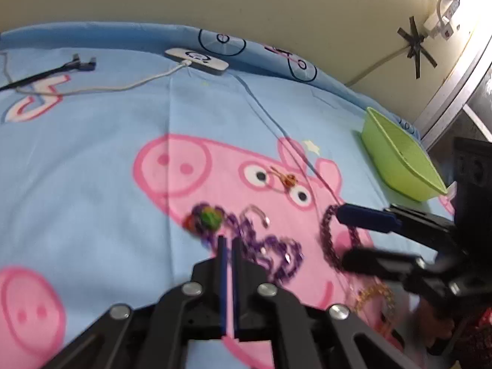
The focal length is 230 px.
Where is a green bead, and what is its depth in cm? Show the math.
Position in the image: (210, 218)
Edge pixels: (201, 213), (220, 224)
Size in the image = √((220 − 201)² + (224 − 213)²) = 22 px
Physical size ≈ 1.5 cm
Depth = focal length × physical size / size in the image = 230 × 1.5 / 22 = 15.7 cm
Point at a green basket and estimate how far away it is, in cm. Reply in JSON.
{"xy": [403, 164], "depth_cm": 24.1}
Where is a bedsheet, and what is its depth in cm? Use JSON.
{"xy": [59, 205], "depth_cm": 12.3}
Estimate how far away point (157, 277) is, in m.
0.122
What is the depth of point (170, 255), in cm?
13.4
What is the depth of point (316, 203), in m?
0.205
